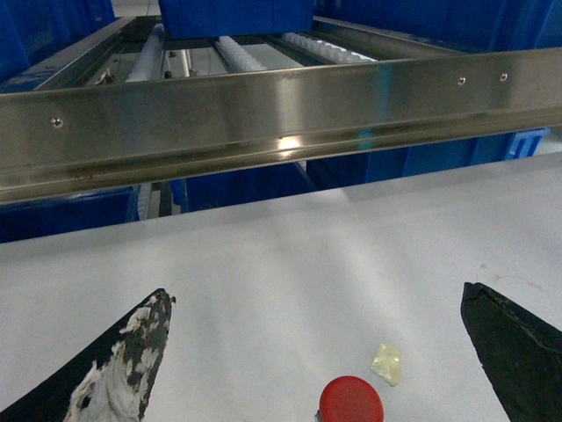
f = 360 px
**Question:** the red cap near [348, 400] relative to the jaws, all three axes please
a. 27 mm left, then 130 mm up, then 51 mm forward b. 27 mm right, then 130 mm up, then 51 mm forward c. 27 mm left, then 130 mm down, then 51 mm forward d. 27 mm right, then 130 mm down, then 51 mm forward
**Answer:** d

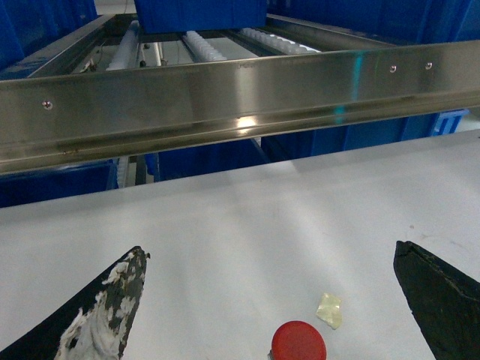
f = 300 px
**Question:** the red cap near [297, 340] relative to the jaws, all three axes please
a. 27 mm left, then 130 mm down, then 51 mm forward b. 27 mm right, then 130 mm up, then 51 mm forward c. 27 mm left, then 130 mm up, then 51 mm forward d. 27 mm right, then 130 mm down, then 51 mm forward
**Answer:** d

